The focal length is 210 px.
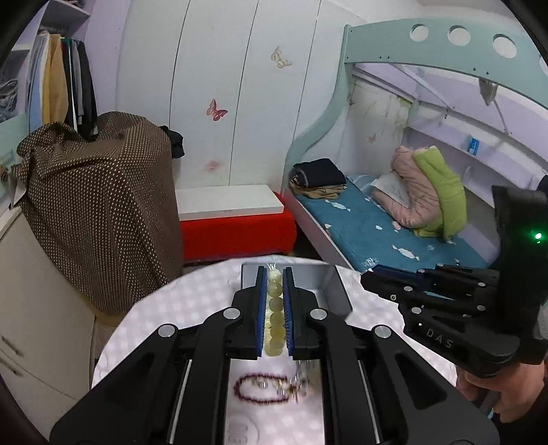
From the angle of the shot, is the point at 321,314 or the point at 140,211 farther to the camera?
the point at 140,211

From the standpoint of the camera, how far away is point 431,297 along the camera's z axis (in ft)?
0.352

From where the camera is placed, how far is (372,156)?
5.248ft

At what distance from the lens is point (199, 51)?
0.822m

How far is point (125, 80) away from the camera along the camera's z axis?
742 millimetres

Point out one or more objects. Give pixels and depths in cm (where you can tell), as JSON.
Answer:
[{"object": "red bead bracelet", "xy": [260, 390]}, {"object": "pale green bead bracelet", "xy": [275, 316]}, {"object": "checked tablecloth", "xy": [192, 308], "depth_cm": 28.2}, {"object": "grey box", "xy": [328, 291], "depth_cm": 31.7}]

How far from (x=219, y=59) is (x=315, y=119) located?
738mm

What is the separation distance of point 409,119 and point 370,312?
192.6 cm

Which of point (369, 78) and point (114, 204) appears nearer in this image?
point (114, 204)

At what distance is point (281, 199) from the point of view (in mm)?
1463

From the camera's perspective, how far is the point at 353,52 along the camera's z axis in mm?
951

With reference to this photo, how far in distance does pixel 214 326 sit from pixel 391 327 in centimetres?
34.6

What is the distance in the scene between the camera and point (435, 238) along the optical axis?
1.101 metres

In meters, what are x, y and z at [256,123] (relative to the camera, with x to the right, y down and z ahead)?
(-0.109, -0.594, 1.194)

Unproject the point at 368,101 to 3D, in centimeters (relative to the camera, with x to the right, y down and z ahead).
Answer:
(71.7, -91.0, 130.5)

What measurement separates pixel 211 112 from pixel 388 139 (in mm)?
1450

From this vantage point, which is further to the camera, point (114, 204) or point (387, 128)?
point (387, 128)

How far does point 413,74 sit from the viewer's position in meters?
0.843
